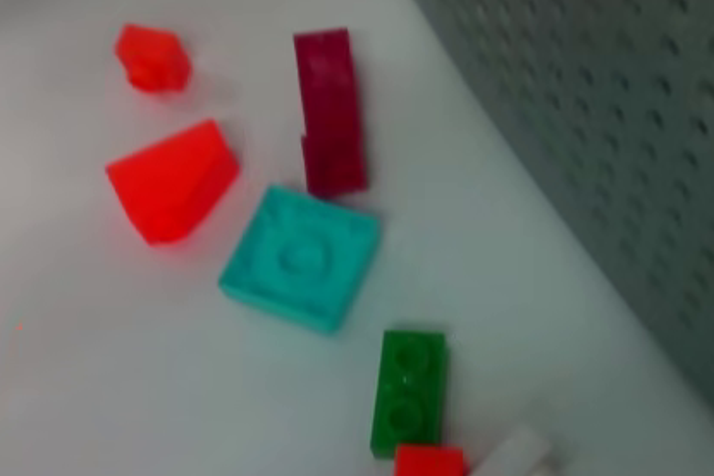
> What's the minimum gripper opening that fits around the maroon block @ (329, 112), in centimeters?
1.6 cm
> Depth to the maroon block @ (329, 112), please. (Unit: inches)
11.3 in
